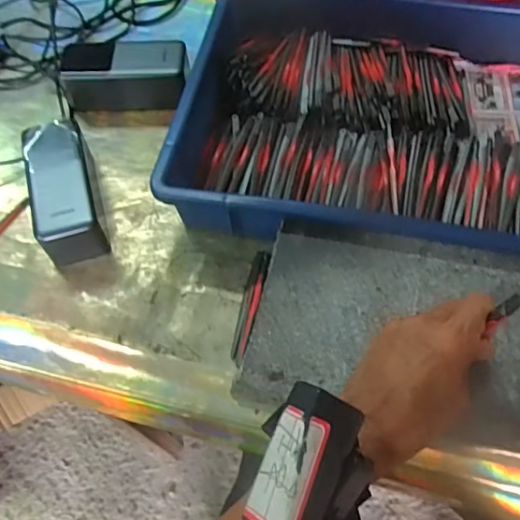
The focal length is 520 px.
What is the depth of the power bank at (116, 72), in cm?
55.5
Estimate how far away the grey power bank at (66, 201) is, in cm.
48.7
